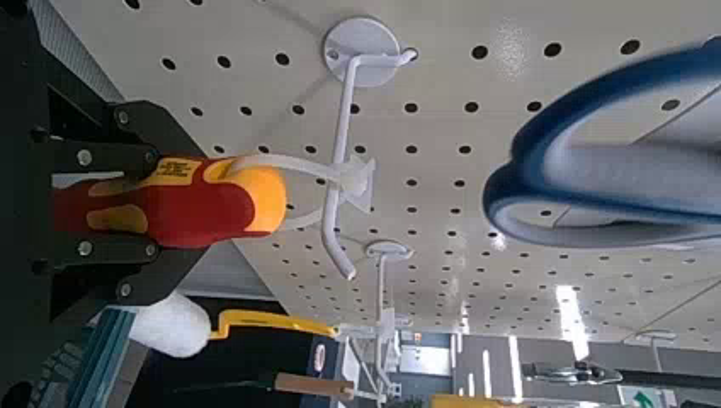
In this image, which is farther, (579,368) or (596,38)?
(579,368)

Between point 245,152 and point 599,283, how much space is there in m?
0.303

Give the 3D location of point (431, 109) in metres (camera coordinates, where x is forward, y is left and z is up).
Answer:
(0.181, -0.033, 0.048)

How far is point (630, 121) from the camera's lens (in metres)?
0.173

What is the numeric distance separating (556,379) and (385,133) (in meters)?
0.198

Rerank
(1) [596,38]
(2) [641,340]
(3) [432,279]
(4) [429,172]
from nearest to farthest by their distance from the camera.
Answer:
(1) [596,38]
(4) [429,172]
(3) [432,279]
(2) [641,340]

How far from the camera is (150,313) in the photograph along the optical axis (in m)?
0.250

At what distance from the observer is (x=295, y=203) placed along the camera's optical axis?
26.2cm

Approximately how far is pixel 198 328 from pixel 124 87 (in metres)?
0.192

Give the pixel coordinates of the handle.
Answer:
[162, 201]

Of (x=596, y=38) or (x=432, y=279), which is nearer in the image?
(x=596, y=38)

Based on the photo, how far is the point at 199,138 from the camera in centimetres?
21.6

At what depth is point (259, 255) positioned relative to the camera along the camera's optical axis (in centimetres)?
33.6

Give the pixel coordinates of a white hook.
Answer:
(349,192)

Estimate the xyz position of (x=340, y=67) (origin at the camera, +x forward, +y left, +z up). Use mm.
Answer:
(164, 10, 63)

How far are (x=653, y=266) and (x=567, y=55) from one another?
8.53 inches

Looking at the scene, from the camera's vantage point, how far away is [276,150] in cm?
21.8

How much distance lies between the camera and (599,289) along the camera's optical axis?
0.322 m

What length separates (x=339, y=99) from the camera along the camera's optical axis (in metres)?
0.182
